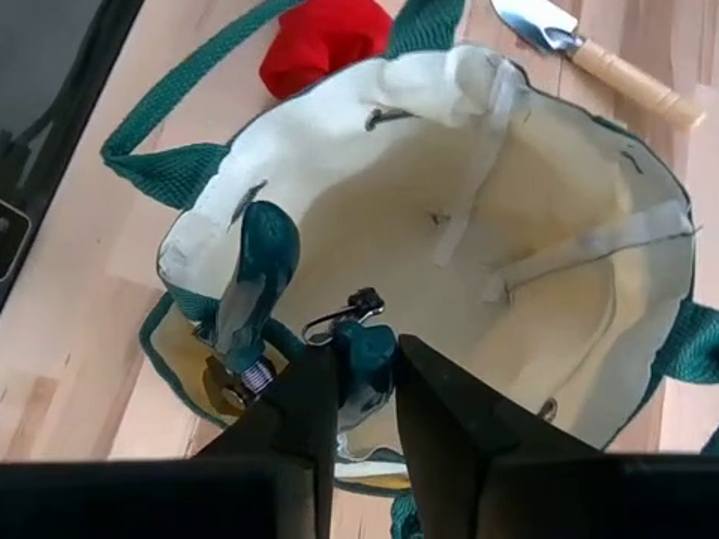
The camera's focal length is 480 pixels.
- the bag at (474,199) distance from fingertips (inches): 7.4
